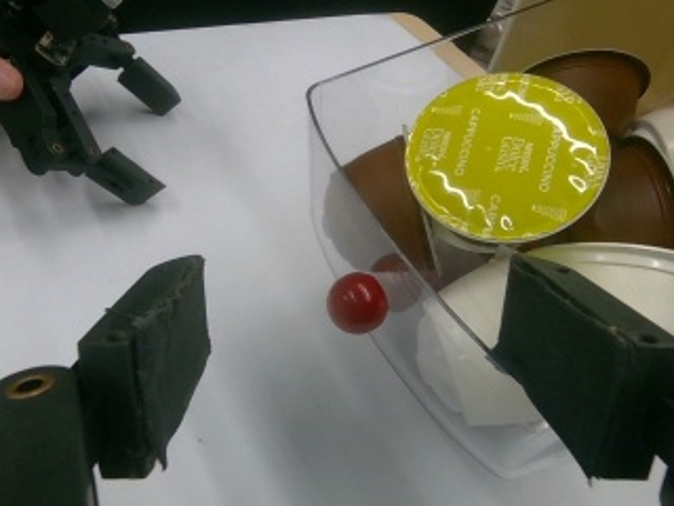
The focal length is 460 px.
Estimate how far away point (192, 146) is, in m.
0.33
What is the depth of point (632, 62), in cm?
16.6
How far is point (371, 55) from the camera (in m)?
0.46
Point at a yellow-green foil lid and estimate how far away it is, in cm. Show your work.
Pixel: (508, 142)
Endpoints: (407, 158), (607, 158)
Apparent span = 607 - 407 = 200 px
Actual span ≈ 5.2 cm
Depth = focal length * actual span / apparent span = 460 * 5.2 / 200 = 12.0 cm
